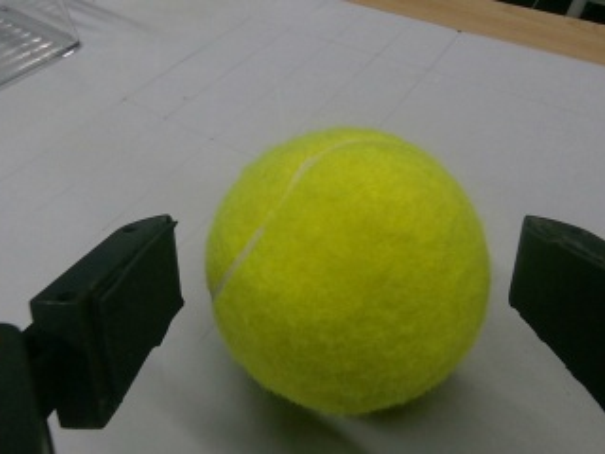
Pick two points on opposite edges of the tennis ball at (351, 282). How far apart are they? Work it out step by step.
Real span ≈ 5.9 cm
Opposite edges: (312, 132), (384, 406)
Span in the image = √((384 − 312)² + (406 − 132)²) = 283 px
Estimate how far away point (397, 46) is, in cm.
23.1
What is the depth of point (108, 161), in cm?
17.6
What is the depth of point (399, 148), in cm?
8.6
